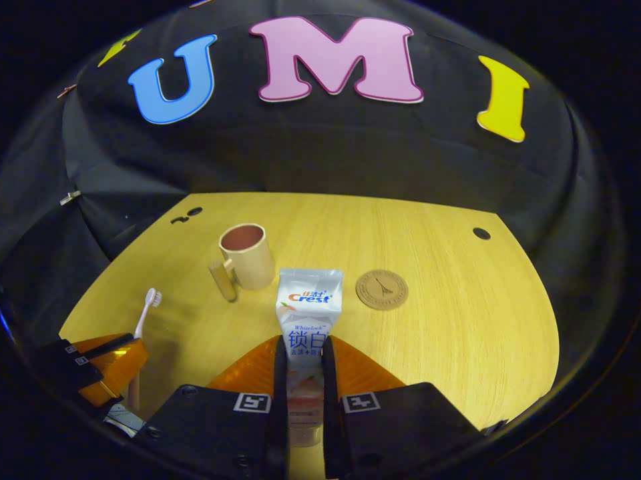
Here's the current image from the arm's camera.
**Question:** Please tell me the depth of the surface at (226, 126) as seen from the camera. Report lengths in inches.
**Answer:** 17.8 in

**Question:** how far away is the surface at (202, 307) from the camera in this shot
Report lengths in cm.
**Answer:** 31.2 cm

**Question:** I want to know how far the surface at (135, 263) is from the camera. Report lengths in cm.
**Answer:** 40.7 cm

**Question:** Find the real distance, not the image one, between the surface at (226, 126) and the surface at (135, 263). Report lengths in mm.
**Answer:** 485 mm

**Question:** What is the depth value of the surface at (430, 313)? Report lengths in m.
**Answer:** 0.289 m

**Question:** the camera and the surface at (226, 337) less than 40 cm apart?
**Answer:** Yes

